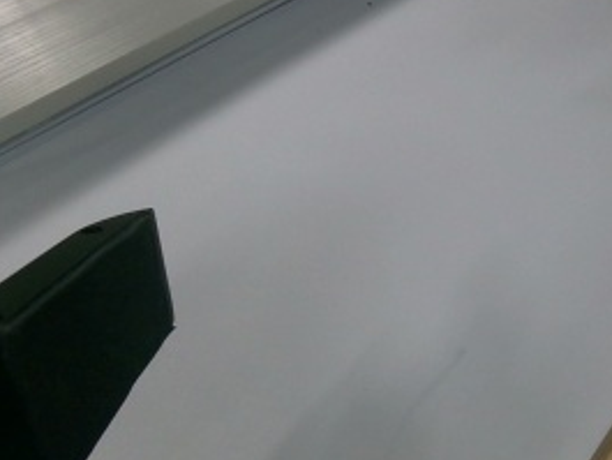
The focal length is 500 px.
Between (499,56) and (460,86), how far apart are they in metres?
0.032

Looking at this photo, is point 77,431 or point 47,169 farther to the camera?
point 47,169

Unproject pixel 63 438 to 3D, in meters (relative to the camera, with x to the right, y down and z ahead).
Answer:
(-0.030, 0.026, 0.067)

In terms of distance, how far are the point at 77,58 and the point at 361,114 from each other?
0.129 meters

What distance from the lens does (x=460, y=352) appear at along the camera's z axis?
0.149m

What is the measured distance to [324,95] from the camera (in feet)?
0.758

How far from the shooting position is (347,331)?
0.159 m

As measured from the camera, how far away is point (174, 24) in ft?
0.820

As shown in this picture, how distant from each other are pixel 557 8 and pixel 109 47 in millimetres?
228

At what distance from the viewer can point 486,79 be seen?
227 mm

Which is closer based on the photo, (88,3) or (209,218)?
(209,218)

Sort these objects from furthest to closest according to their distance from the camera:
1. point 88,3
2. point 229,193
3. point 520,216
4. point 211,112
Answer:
point 88,3 > point 211,112 > point 229,193 > point 520,216

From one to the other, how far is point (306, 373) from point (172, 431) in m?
0.041

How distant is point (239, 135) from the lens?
22.1 cm

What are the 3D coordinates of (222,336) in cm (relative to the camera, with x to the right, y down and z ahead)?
(-2.6, 3.4, 16.4)

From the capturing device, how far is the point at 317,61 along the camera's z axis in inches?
9.74

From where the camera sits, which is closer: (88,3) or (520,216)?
(520,216)

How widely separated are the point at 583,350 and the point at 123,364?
0.131m

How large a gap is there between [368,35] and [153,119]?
4.46 inches

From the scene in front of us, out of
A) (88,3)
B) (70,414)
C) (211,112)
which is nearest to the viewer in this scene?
(70,414)

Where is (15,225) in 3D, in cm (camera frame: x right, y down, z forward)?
(-10.7, -0.2, 20.3)

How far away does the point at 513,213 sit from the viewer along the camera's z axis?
0.179 metres

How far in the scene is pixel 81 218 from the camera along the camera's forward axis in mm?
201
